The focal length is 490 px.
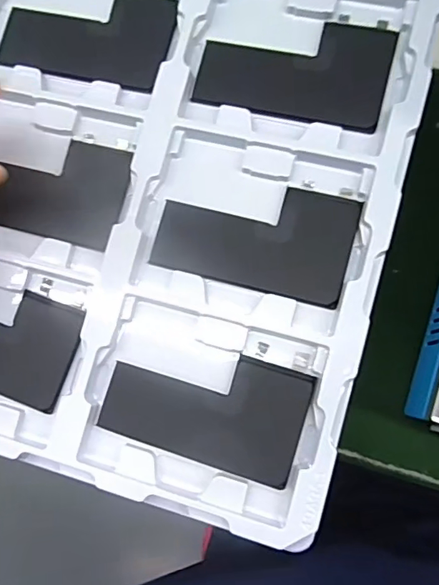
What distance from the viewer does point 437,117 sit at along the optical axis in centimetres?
39.6

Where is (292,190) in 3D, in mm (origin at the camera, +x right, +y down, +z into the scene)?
(40, -57, 289)

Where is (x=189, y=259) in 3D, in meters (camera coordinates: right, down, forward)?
(-0.018, -0.018, 0.285)

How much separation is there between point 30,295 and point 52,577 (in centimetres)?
64.9

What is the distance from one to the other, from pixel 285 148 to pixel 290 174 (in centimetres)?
1.5

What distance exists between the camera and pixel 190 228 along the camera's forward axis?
0.29m

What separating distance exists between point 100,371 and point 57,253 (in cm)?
7.5

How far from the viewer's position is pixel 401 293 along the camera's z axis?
37.0 cm

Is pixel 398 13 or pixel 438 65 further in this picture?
pixel 438 65

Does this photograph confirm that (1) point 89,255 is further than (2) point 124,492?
Yes

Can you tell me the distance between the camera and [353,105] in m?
0.29

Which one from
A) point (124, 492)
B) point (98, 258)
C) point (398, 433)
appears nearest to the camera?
point (124, 492)

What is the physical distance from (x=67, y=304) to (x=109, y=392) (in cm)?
5.8

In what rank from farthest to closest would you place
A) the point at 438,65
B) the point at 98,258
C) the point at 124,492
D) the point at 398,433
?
the point at 438,65 > the point at 398,433 > the point at 98,258 > the point at 124,492

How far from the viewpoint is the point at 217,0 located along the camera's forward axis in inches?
12.20

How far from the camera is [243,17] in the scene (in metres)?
0.31

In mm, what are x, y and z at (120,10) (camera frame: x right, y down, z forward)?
(-63, -175, 314)

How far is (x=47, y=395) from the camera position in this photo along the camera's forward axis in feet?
0.90

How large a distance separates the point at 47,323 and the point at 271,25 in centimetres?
22.1

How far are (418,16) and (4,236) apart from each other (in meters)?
0.27

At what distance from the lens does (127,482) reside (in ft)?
0.85

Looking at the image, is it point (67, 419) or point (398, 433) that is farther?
point (398, 433)

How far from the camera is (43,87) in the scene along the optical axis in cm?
30.5
